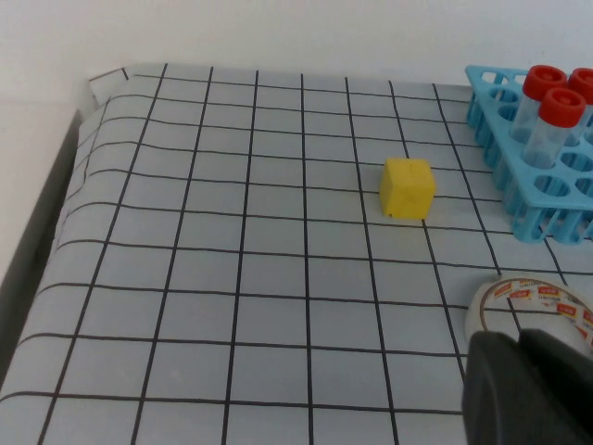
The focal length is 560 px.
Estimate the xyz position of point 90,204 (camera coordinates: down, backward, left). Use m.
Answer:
(-0.020, -0.461, 0.169)

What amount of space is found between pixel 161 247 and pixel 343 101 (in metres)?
0.29

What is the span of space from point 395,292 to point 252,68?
348 millimetres

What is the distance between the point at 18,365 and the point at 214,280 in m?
0.14

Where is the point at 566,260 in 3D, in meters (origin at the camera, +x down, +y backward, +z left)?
(0.026, -0.462, -0.218)

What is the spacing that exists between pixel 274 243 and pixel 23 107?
0.40 metres

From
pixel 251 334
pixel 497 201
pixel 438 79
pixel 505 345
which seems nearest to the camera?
pixel 505 345

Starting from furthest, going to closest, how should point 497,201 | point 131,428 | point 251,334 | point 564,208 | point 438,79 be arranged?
point 438,79
point 497,201
point 564,208
point 251,334
point 131,428

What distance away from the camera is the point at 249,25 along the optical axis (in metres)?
0.61

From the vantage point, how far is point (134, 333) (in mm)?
371

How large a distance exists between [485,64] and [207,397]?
489 mm

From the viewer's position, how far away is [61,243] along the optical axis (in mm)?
435

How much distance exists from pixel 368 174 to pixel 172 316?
235 mm

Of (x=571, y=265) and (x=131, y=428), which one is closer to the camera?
(x=131, y=428)

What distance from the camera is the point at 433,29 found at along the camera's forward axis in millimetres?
609

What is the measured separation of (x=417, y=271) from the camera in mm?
438

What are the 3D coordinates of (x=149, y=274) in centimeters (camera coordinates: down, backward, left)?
(3.3, -41.0, 10.8)

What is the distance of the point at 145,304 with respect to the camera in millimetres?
390

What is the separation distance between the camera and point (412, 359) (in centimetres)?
37.6

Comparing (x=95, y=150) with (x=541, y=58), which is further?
(x=541, y=58)

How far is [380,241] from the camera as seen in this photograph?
1.509 feet

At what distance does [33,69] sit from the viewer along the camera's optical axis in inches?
25.54
